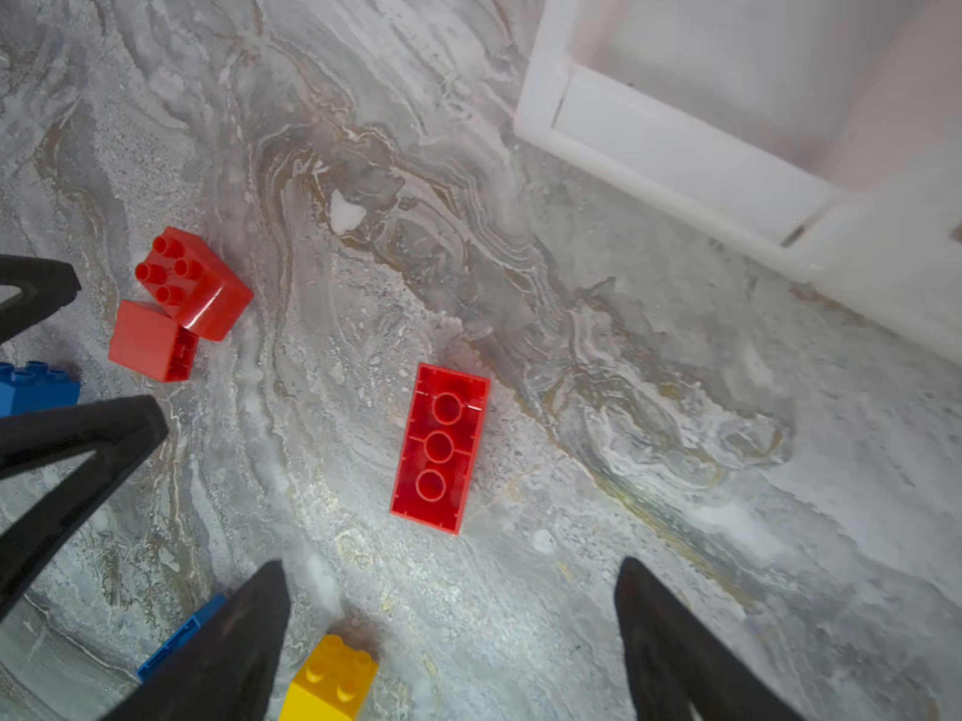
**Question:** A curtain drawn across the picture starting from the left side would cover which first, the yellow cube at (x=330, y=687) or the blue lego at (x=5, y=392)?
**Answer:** the blue lego

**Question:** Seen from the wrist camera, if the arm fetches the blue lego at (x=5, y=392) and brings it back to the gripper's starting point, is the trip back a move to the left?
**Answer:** no

